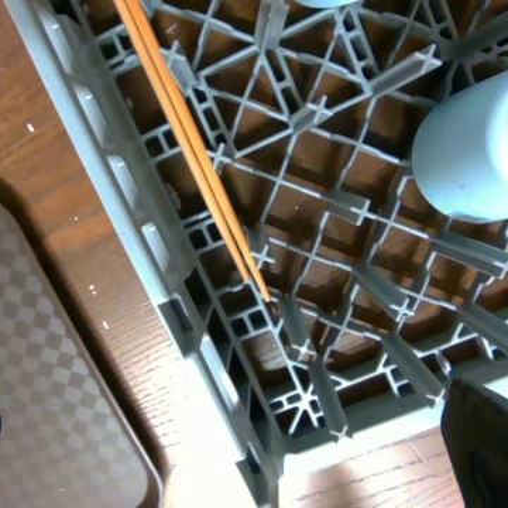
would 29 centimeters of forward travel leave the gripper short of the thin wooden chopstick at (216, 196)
no
